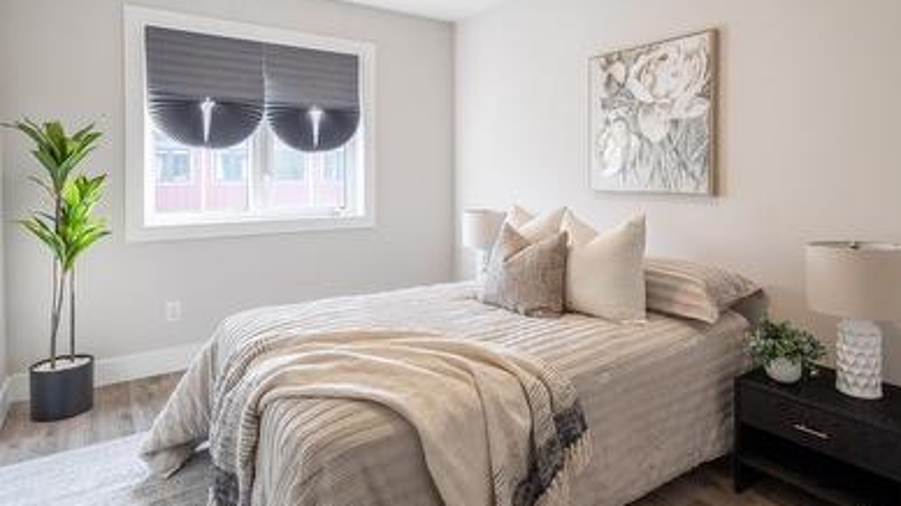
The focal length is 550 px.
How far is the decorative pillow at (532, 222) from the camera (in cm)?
291.6
